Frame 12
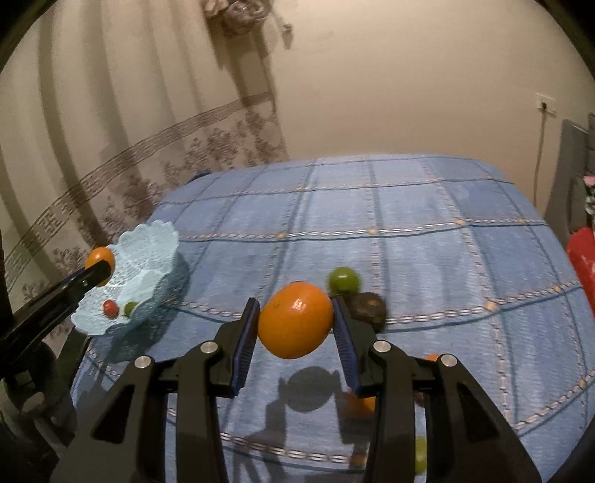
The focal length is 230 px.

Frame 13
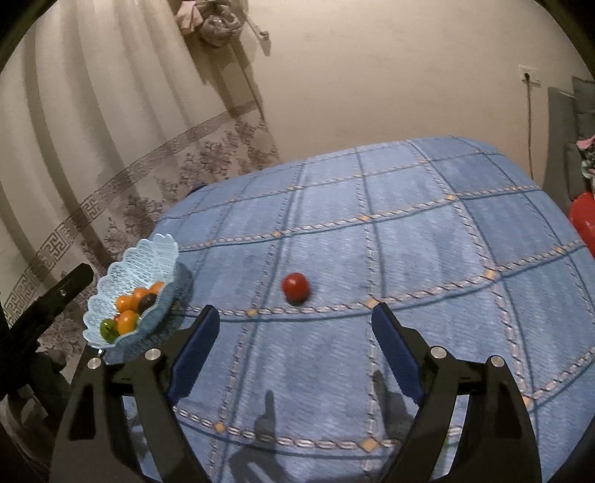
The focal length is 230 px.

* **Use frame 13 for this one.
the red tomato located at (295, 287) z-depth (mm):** 225
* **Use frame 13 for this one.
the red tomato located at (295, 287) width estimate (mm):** 29
